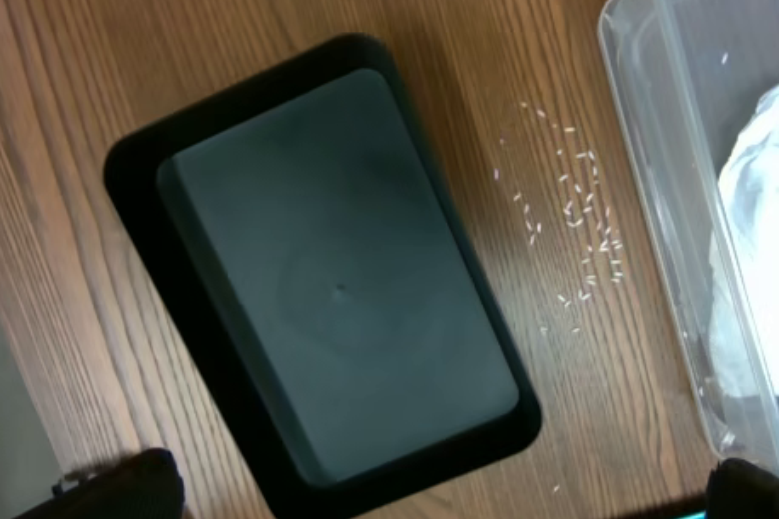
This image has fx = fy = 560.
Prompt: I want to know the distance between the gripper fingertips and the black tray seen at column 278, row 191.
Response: 30.4 cm

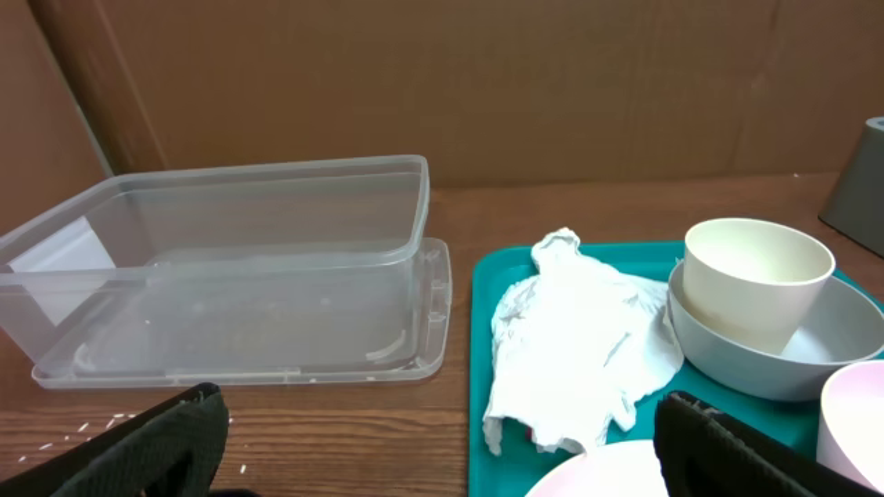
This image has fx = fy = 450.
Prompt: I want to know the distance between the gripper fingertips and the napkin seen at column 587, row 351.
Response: 23.2 cm

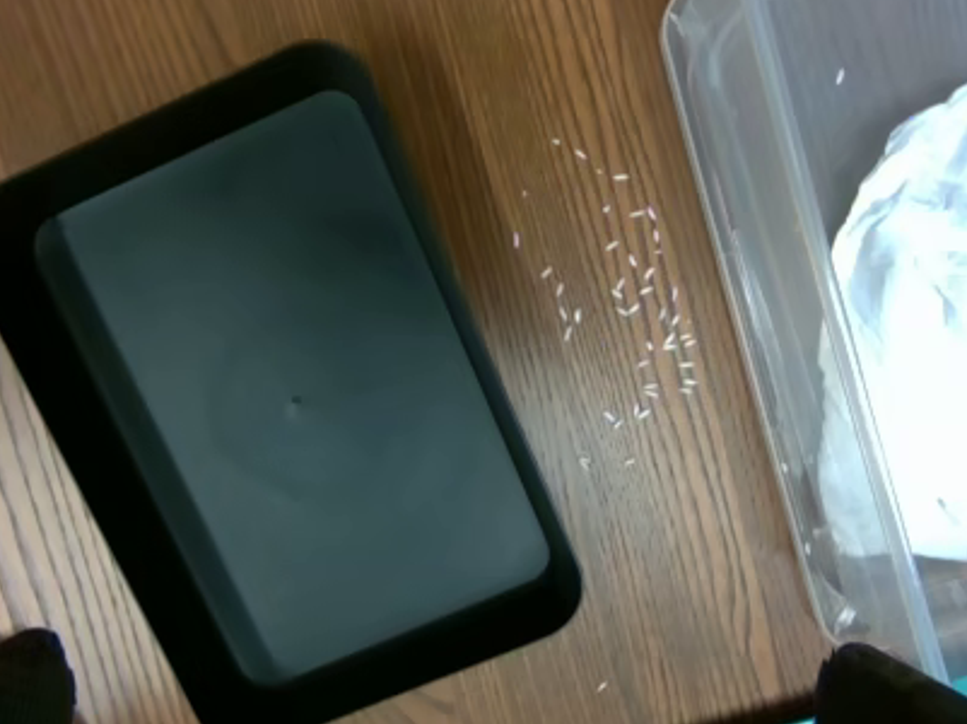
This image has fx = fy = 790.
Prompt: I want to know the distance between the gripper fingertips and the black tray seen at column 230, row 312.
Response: 30.0 cm

